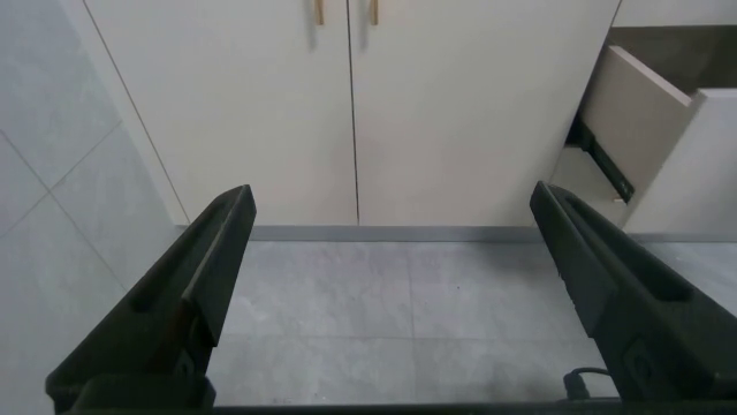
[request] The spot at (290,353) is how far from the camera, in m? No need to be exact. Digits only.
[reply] 0.82
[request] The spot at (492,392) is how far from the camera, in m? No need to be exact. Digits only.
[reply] 0.75
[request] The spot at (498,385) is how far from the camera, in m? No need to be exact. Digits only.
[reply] 0.76
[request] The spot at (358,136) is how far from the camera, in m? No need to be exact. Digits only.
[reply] 0.74
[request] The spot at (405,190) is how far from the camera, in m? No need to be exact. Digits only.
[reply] 0.85
